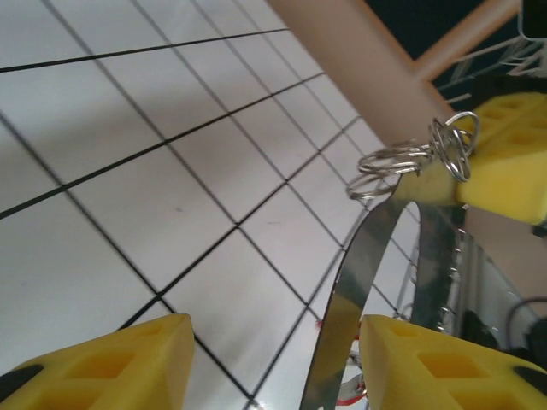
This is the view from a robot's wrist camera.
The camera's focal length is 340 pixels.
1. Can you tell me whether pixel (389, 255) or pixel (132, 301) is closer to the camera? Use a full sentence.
Of pixel (389, 255) and pixel (132, 301), the lower depth value goes to pixel (132, 301).
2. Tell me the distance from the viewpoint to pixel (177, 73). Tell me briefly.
The depth at pixel (177, 73) is 36.2 cm.
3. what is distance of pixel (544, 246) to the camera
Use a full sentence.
Relative to the camera, pixel (544, 246) sits at a depth of 61.0 cm.
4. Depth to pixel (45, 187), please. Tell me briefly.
Pixel (45, 187) appears at a camera distance of 22.6 cm.
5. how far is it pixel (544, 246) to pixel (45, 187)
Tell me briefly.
From pixel (544, 246) to pixel (45, 187) it is 75.9 cm.
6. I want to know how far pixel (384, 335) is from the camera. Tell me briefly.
The z-distance from the camera to pixel (384, 335) is 7.7 cm.
